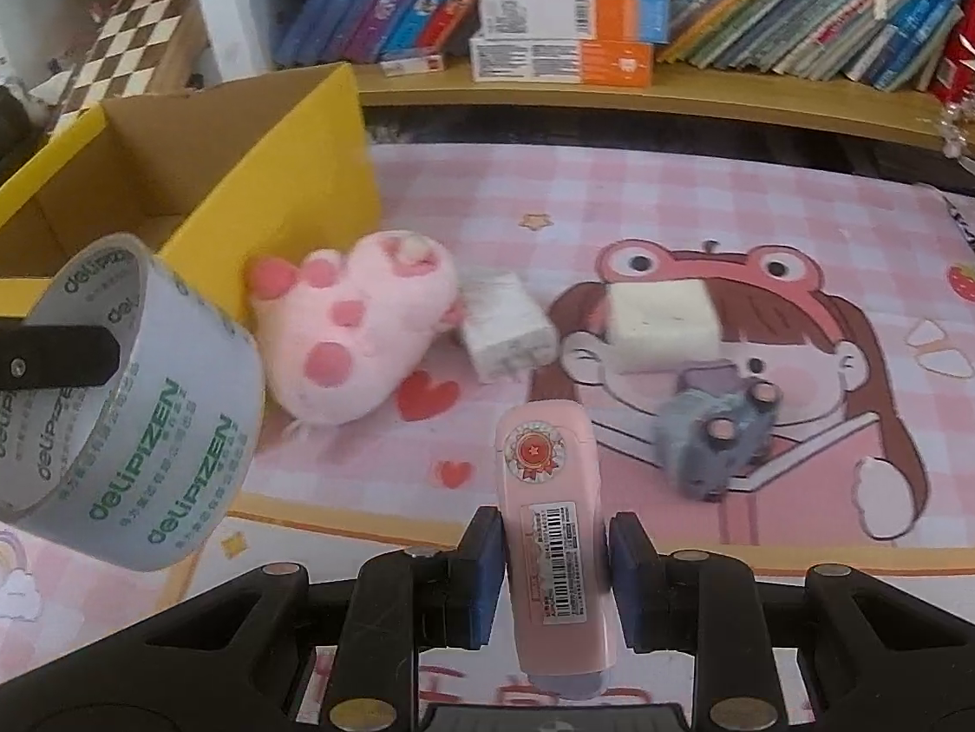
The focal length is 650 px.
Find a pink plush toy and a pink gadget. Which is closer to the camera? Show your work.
Pink plush toy: at (344, 329), depth: about 28.1 cm
Pink gadget: at (546, 446), depth: about 13.8 cm
Compare the depths: 13.8 < 28.1
Closer to the camera: pink gadget
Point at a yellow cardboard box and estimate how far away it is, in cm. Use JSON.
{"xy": [238, 172], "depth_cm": 27.2}
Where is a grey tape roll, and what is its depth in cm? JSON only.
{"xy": [127, 470], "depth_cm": 12.0}
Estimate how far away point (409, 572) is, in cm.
8.9
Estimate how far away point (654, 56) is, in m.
0.51
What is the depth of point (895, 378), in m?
0.33
